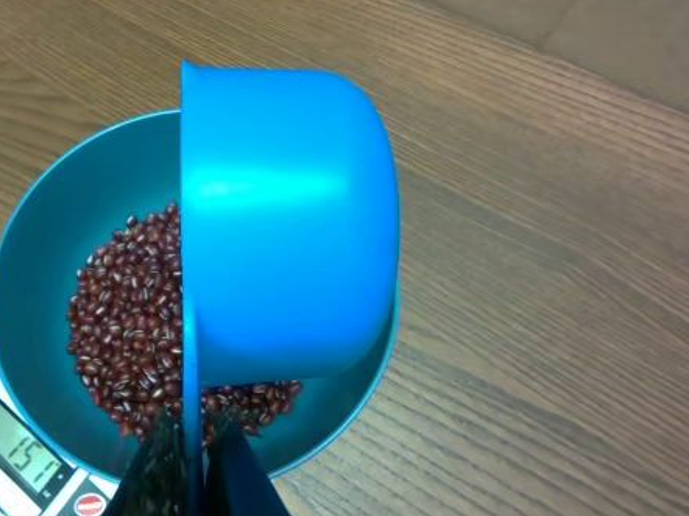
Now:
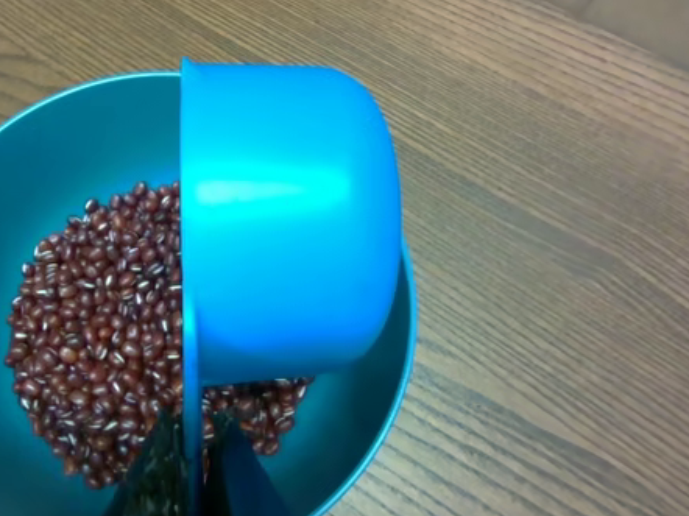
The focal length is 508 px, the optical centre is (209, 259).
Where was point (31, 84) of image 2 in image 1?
[68, 121]
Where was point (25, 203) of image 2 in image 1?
[79, 218]
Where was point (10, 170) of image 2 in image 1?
[69, 191]
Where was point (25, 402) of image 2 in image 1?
[84, 381]
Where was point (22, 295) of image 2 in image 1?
[78, 294]
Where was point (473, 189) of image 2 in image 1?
[453, 198]
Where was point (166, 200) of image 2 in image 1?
hidden
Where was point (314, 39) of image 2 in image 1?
hidden
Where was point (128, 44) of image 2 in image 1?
[150, 85]
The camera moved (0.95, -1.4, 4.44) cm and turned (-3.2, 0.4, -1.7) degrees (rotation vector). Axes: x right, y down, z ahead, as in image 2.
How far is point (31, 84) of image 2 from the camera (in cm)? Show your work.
Same point in image 1: (68, 121)
Lens distortion: small
Without the rotation = (68, 121) rotated by (3.2, -0.4, 1.7) degrees = (66, 85)
Shift in x = 66 - 31 = 35 px
Pixels from centre = 66 - 209 = -143 px
Depth = (focal length * move right - pixels from centre * move ahead) / shift = (508 * 0.95 - (-143) * 4.44) / 35 = (482.6 - (-634.92)) / 35 = 1117.52 / 35 = 31.9 cm
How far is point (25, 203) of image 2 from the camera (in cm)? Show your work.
Same point in image 1: (79, 218)
Lens distortion: small
Without the rotation = (79, 218) rotated by (3.2, -0.4, 1.7) degrees = (76, 185)
Shift in x = 76 - 25 = 51 px
Pixels from centre = 76 - 209 = -133 px
Depth = (focal length * move right - pixels from centre * move ahead) / shift = (508 * 0.95 - (-133) * 4.44) / 51 = (482.6 - (-590.52)) / 51 = 1073.12 / 51 = 21.0 cm
